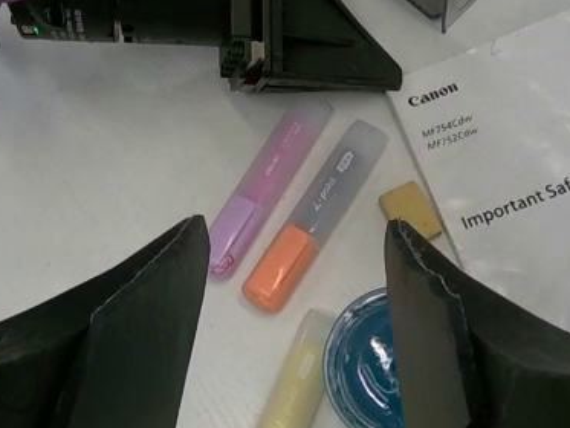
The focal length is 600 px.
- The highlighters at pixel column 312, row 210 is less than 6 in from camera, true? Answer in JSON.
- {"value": false}
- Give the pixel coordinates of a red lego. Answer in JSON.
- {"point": null}
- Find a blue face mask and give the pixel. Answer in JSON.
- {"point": null}
